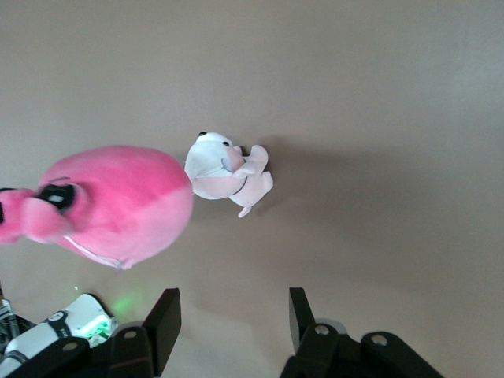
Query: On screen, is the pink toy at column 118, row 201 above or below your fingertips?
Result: above
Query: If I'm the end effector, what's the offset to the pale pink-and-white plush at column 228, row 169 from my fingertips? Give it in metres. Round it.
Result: 0.03 to the left, 0.05 up, 0.33 forward
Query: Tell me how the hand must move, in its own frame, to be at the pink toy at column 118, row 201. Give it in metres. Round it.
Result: 0.13 to the left, 0.03 up, 0.16 forward
